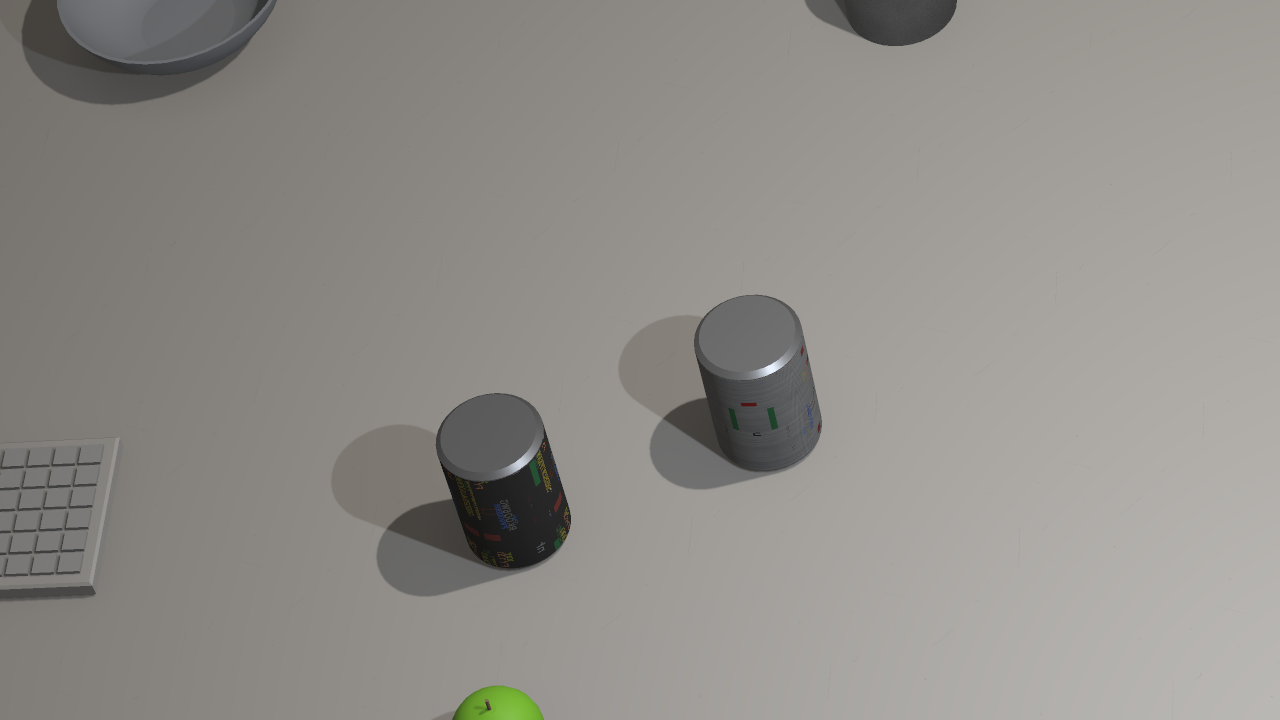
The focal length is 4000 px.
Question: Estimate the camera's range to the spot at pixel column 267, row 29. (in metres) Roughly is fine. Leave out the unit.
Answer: 3.1

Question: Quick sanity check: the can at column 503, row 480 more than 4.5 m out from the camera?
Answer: No.

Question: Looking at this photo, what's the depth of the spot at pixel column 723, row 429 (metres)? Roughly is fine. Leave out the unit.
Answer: 2.7

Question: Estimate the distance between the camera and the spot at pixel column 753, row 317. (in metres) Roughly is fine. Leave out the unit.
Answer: 2.7

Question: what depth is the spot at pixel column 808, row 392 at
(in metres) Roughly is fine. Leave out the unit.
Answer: 2.7

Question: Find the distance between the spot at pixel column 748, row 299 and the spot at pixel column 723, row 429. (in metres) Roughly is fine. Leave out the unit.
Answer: 0.1

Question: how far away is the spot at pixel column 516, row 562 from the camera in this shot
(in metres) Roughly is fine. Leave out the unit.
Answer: 2.7

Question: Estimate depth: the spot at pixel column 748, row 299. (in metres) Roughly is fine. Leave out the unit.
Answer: 2.7

